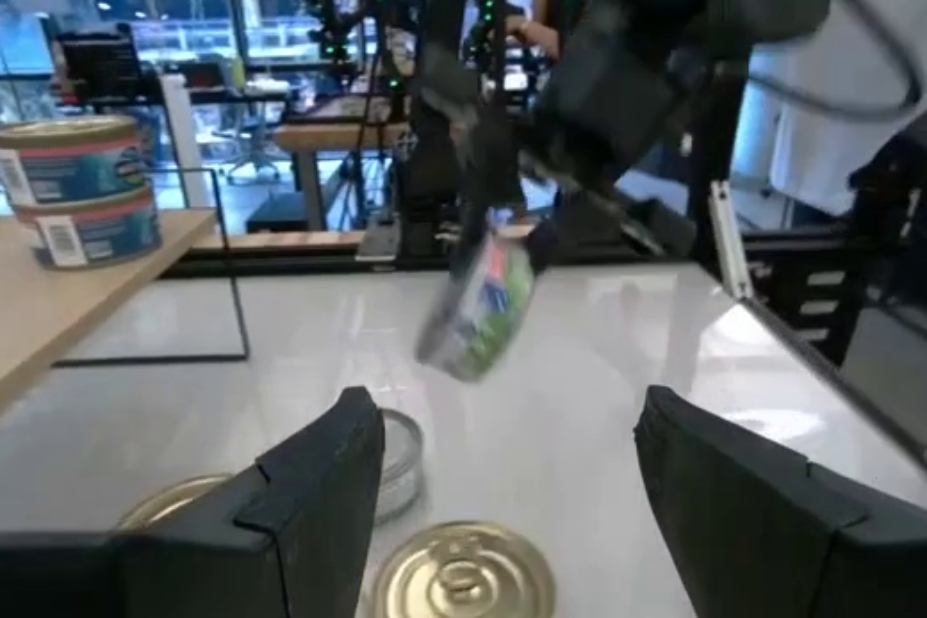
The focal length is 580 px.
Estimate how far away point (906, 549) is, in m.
0.049
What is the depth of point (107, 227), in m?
0.366
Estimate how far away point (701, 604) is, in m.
0.083
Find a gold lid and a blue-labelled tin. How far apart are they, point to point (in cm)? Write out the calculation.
Gold lid: at (467, 583), depth ~ 27.5 cm
Blue-labelled tin: at (86, 234), depth ~ 36.1 cm
Difference across the image ~ 29.9 cm
Depth difference = 36.1 - 27.5 = 8.6 cm
Total distance = sqrt(difference across the image**2 + depth difference**2) = sqrt(29.9**2 + 8.6**2) = 31.1 cm
